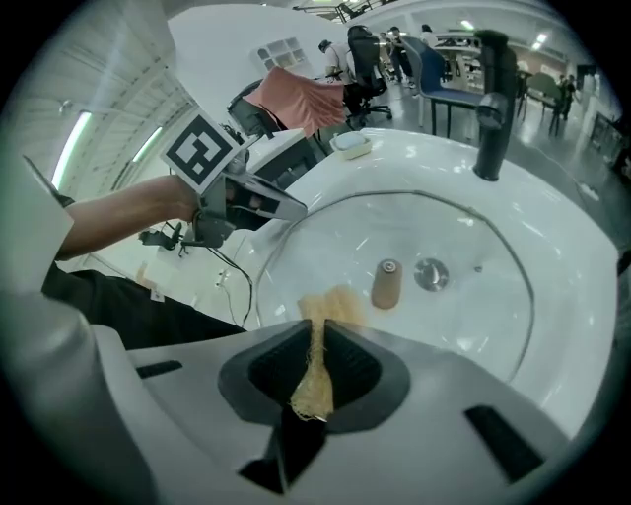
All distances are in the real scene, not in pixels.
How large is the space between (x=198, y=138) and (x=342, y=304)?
7.82 inches

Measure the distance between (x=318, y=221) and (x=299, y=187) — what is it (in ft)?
0.330

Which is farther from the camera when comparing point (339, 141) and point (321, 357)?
point (339, 141)

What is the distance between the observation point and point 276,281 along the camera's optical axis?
0.198m

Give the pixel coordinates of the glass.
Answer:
(433, 237)

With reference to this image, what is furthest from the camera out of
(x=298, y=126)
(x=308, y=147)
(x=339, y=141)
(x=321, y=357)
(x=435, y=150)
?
(x=298, y=126)

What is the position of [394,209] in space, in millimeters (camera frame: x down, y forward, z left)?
(-77, 260, -147)

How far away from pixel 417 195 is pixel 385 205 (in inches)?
2.48

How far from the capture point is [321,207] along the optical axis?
0.251 meters

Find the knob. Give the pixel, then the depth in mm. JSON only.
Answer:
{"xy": [385, 283], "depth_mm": 160}

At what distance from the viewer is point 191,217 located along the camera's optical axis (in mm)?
153

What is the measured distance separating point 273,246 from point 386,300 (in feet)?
0.584

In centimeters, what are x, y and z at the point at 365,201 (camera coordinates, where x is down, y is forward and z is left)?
(-9.1, 26.5, -8.9)

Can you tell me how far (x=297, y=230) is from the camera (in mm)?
234

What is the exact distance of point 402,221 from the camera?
0.839 feet

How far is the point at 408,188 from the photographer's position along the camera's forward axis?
217 mm

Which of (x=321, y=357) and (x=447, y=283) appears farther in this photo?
(x=447, y=283)

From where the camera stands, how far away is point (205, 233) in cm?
16.6

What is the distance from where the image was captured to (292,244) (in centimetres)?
22.3
